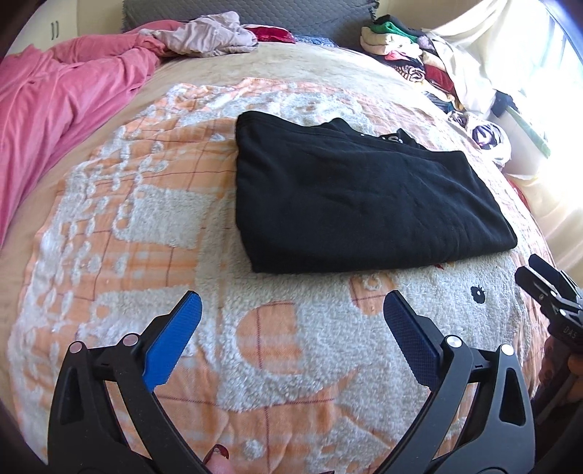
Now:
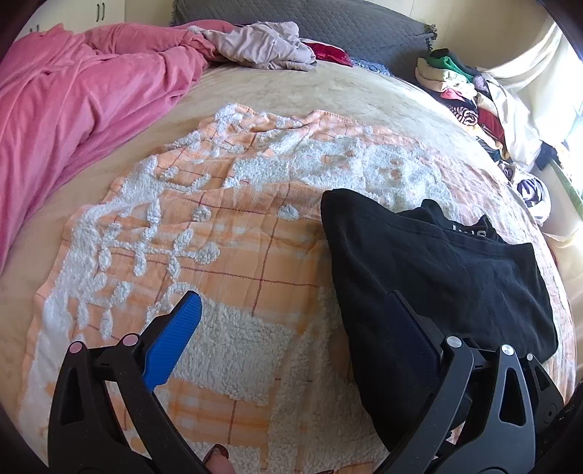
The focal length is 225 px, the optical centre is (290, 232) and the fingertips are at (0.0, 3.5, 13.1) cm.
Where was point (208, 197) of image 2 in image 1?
[160, 136]
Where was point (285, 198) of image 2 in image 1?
[213, 128]
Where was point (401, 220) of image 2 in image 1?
[300, 127]
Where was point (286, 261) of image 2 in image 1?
[212, 161]
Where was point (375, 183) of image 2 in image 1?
[289, 115]
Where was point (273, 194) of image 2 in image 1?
[204, 127]
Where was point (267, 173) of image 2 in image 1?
[203, 120]
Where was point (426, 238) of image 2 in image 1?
[324, 137]
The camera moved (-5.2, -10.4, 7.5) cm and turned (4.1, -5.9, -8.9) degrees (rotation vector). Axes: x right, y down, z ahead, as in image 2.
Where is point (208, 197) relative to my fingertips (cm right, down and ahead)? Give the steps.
Same point in image 1: (160, 136)
Lens distortion: too large to triangulate
Depth: about 20.4 cm
Right of the camera: about -7.9 cm
Down from the camera: about -3.3 cm
From the fingertips = (right, down, depth) - fingertips = (-7.9, -3.3, 20.4) - (0.0, 3.5, 13.1) = (-7.9, -6.8, 7.3) cm
Between the fingers? no
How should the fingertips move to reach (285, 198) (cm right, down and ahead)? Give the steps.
Same point in image 1: (213, 128)
Lens distortion: too large to triangulate
Depth: about 22.6 cm
Right of the camera = (x - centre x) * depth / focal length = (285 - 290) * 22.6 / 225 = -0.5 cm
Down from the camera = (y - centre y) * depth / focal length = (198 - 232) * 22.6 / 225 = -3.4 cm
From the fingertips = (right, down, depth) - fingertips = (-0.5, -3.4, 22.6) - (0.0, 3.5, 13.1) = (-0.5, -6.9, 9.5) cm
Between the fingers? no
